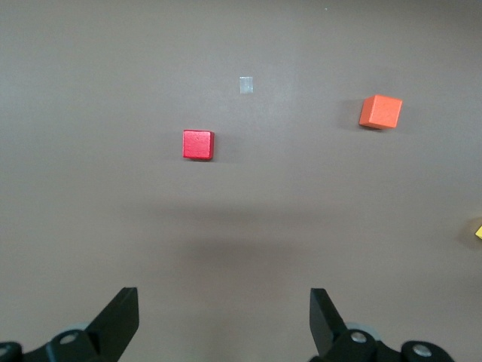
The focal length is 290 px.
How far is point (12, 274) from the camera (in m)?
0.60
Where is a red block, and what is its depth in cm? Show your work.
Position in the image: (198, 142)
Edges: (183, 144), (213, 145)
Size in pixels = √((213 − 183)² + (145 − 144)²) = 30 px
Real size ≈ 5.3 cm
Distance from the camera = focal length × real size / size in pixels = 290 × 5.3 / 30 = 51.2 cm
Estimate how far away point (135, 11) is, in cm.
52.3
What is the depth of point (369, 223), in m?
0.58
